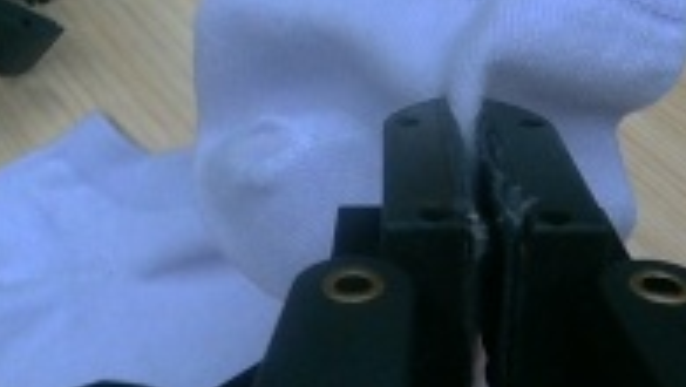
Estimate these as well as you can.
**Question:** Can you estimate how far the spot at (547, 364) is from the spot at (652, 198)? [inches] Digits only.
**Answer:** 6.5

**Question:** Verify: the spot at (652, 198) has smaller depth from the camera than the spot at (547, 364).
**Answer:** No

**Question:** Depth of the spot at (561, 240) from the viewer? [inches] Digits only.
**Answer:** 2.9

**Question:** Which one's nearer, the spot at (89, 276) or the spot at (448, 381)?
**Answer:** spot at (448, 381)

**Question:** Quick one: depth of the spot at (529, 248)? [inches] Digits only.
**Answer:** 3.0

**Question:** If I'm looking through this camera, how far away is the spot at (110, 237)? [inches] Digits only.
**Answer:** 8.4

